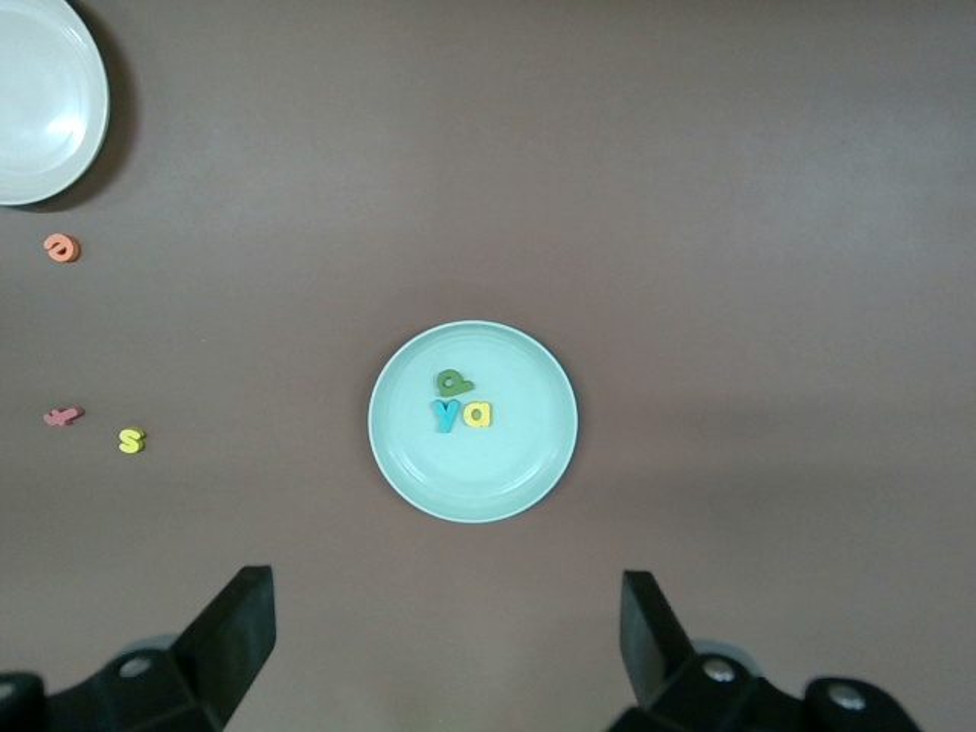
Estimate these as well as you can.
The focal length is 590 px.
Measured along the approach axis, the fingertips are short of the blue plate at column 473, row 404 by forty-one centimetres.
